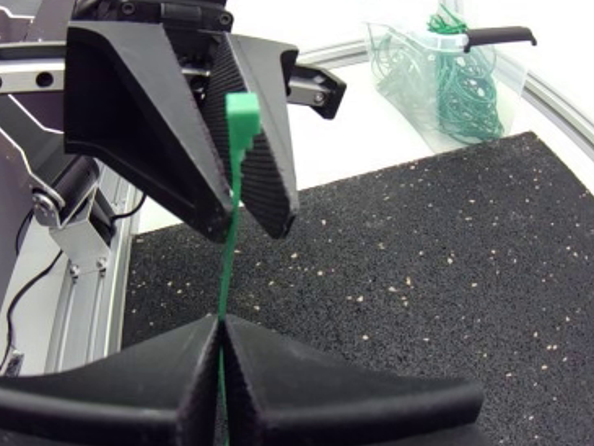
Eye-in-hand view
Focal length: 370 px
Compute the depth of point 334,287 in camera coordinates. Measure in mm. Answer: 350 mm
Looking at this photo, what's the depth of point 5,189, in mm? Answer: 1420 mm
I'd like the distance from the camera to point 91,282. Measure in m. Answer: 0.365 m
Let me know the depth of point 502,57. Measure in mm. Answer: 386 mm
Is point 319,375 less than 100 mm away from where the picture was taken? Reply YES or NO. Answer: YES
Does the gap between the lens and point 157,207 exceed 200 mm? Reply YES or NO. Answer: YES
